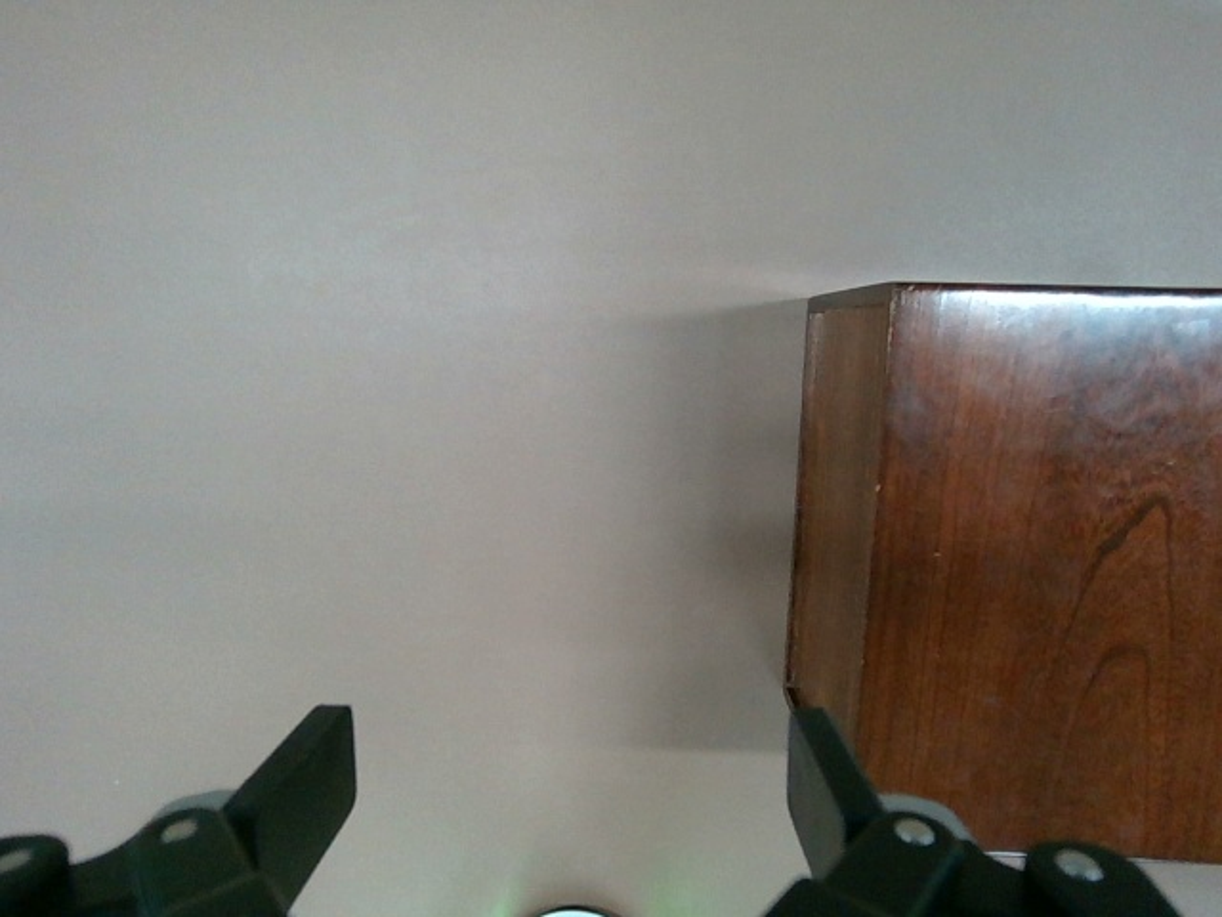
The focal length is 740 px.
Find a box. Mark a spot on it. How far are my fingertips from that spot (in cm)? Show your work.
Where the fingertips would meet: at (570, 746), depth ≈ 16.4 cm
Box: at (1032, 574), depth ≈ 42.3 cm
Forward = object depth - fingertip depth = 42.3 - 16.4 = 25.9 cm
Right of the fingertips ≈ 24.9 cm
Down from the fingertips ≈ -0.1 cm
Straight-line distance = √(forward² + right² + down²) = √(25.9² + 24.9² + (-0.1)²) = 35.9 cm
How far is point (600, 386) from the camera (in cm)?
62.5
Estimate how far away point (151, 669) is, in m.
0.686
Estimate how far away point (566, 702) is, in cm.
67.6
